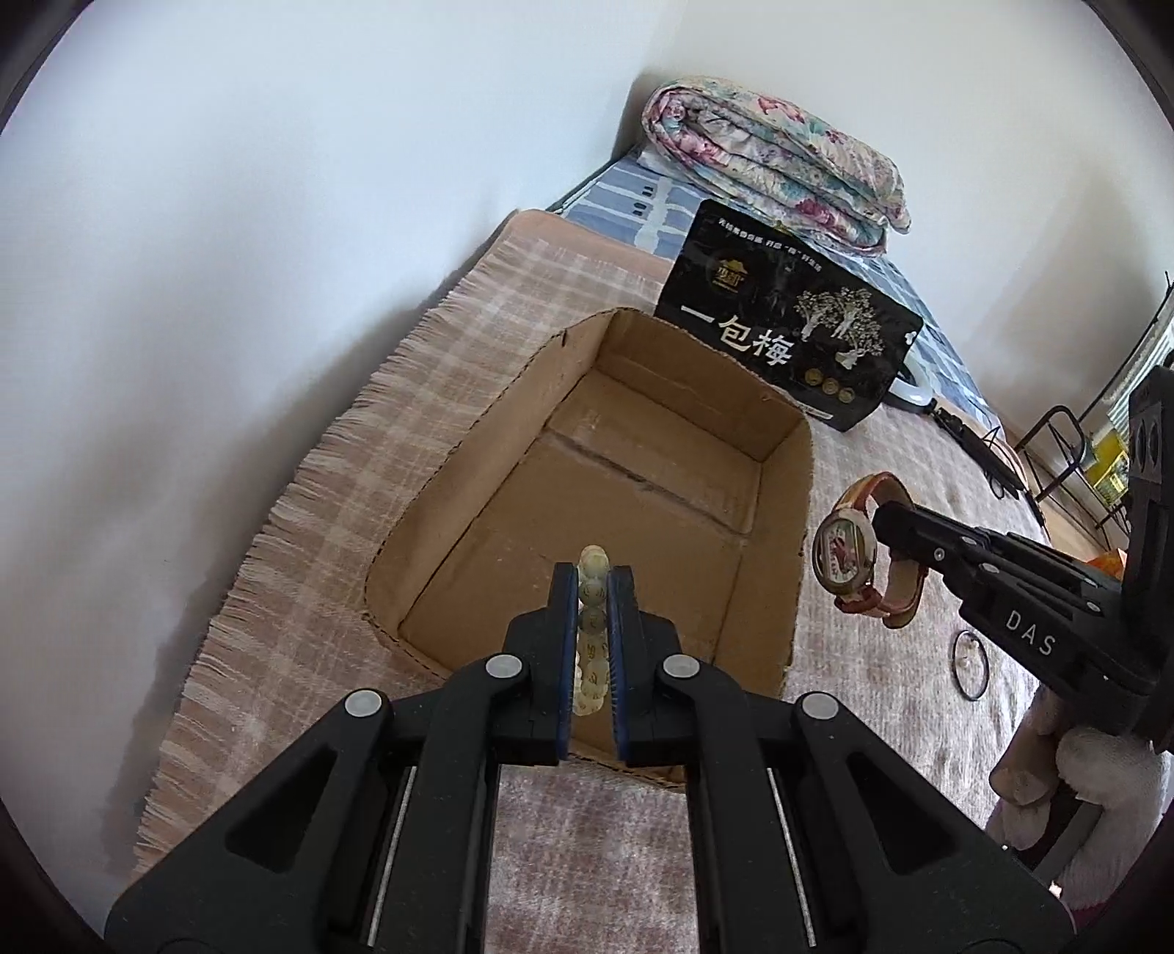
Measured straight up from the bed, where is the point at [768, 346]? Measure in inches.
About 1.7 inches.
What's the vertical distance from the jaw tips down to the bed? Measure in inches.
About 4.2 inches.
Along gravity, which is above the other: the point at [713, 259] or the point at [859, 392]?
The point at [713, 259].
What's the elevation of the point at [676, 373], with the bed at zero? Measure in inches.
About 1.3 inches.
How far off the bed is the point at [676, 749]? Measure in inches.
About 6.2 inches.
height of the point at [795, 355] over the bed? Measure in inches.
About 1.8 inches.
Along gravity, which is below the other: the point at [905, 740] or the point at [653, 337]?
The point at [905, 740].
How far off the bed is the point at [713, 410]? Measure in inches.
About 0.8 inches.
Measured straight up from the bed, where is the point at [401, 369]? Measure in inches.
About 0.0 inches.
